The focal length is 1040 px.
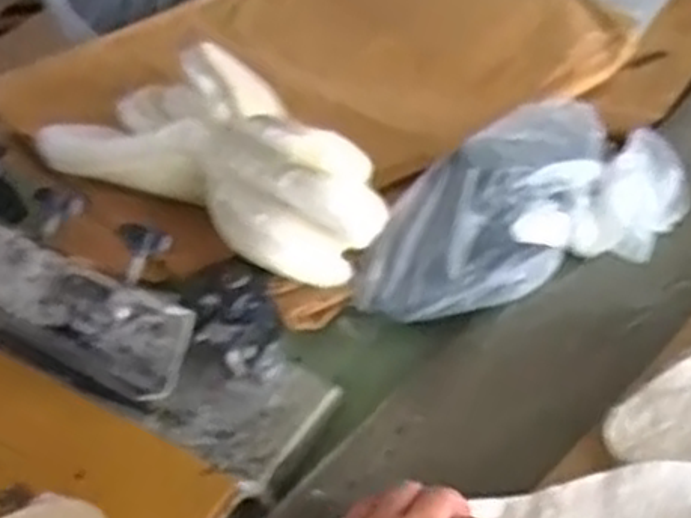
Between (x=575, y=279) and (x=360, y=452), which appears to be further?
(x=575, y=279)

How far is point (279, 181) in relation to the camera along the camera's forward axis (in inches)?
25.03

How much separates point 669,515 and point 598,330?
173 millimetres

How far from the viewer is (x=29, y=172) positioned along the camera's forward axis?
2.728 ft

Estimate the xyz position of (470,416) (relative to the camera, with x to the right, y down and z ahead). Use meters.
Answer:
(0.085, 0.107, 0.694)

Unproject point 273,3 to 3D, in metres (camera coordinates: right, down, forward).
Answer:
(-0.070, -0.246, 1.038)

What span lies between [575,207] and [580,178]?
20 mm

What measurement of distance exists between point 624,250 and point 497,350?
0.118m

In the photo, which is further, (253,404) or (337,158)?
(253,404)

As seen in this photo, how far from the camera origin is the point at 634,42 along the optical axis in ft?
3.049

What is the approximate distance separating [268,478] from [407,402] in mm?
108

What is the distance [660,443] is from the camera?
622mm

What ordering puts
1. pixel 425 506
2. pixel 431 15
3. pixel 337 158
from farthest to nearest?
pixel 431 15, pixel 337 158, pixel 425 506

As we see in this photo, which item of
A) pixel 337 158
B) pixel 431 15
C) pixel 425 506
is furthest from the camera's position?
pixel 431 15

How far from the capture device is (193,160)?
28.37 inches

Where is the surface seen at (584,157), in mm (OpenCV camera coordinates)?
(171, -72, 745)

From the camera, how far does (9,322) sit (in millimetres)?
773

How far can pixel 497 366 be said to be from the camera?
721 millimetres

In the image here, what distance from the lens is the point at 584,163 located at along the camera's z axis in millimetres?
739

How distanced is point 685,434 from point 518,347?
14.5 cm

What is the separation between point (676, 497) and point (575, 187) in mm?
240

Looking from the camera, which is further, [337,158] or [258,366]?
[258,366]

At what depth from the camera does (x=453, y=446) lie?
0.678 m
